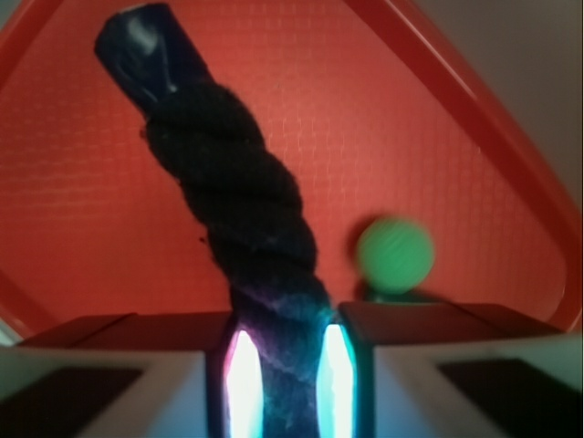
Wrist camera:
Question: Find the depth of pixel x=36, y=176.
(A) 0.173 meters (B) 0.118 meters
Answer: A

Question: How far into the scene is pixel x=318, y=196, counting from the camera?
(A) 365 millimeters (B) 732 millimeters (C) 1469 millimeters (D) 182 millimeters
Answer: D

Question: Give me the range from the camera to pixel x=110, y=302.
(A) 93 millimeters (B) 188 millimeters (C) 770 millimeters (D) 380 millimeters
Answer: B

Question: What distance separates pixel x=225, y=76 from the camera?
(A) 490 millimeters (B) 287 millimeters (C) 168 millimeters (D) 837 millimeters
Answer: C

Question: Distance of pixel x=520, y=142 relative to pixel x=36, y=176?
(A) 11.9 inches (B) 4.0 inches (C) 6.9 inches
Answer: A

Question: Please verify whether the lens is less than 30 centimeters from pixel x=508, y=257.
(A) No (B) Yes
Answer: B

